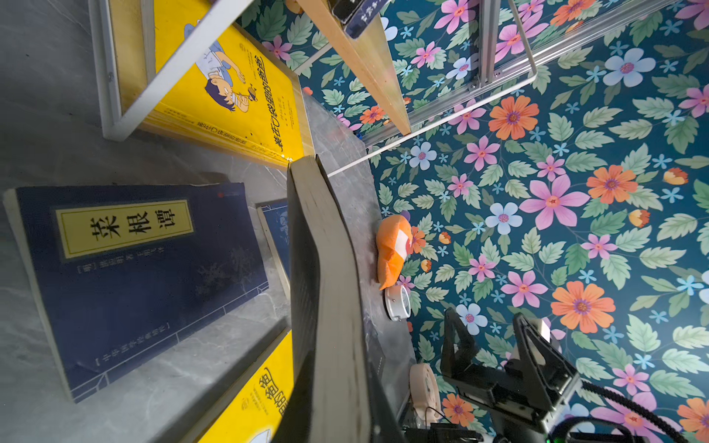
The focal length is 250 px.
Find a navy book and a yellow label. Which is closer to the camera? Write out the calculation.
Navy book: pixel (141, 260), depth ≈ 20.1 cm
Yellow label: pixel (99, 228), depth ≈ 18.0 cm
Compare the depths: 18.0 < 20.1
Answer: yellow label
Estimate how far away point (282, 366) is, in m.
0.29
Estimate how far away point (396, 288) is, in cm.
64.6
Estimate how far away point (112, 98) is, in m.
0.20
